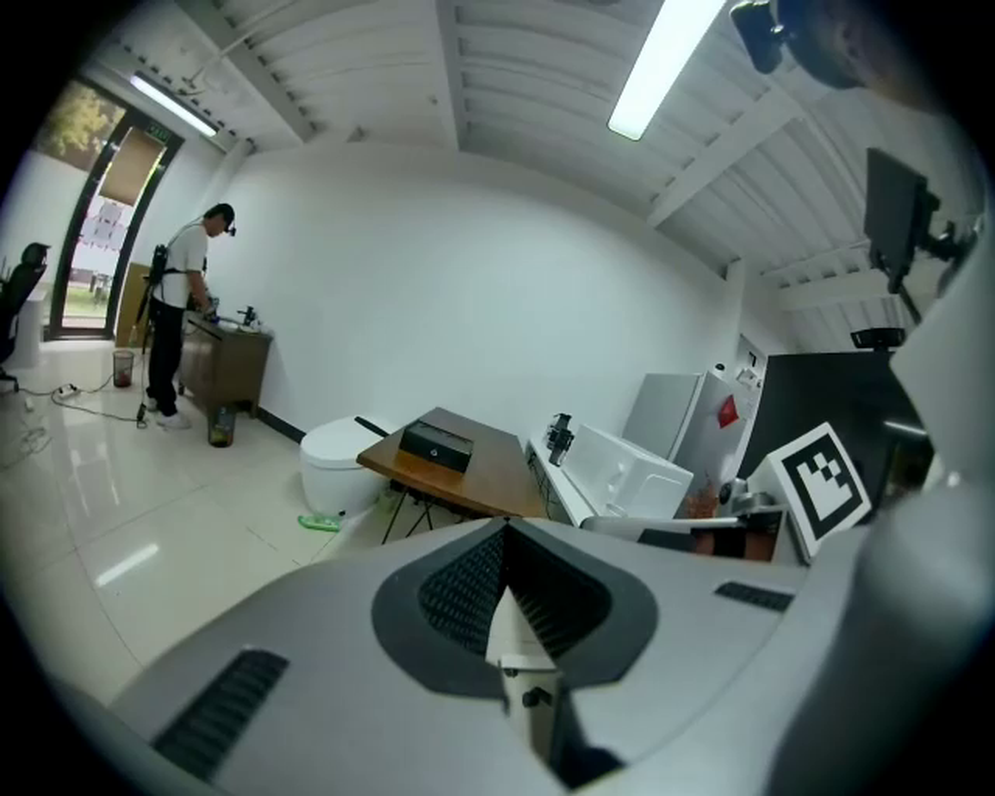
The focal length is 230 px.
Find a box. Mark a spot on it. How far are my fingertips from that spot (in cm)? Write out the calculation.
Where the fingertips would meet: pixel (517, 509), depth ≈ 11.0 cm
Box: pixel (432, 446), depth ≈ 73.3 cm
Ahead = object depth - fingertip depth = 73.3 - 11.0 = 62.3 cm
Right of the fingertips ≈ -22.9 cm
Down from the fingertips ≈ 9.4 cm
Total distance = √(ahead² + right² + down²) = √(62.3² + (-22.9)² + 9.4²) = 67.0 cm
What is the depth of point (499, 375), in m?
1.53
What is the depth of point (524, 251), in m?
1.44
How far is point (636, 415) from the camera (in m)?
1.46
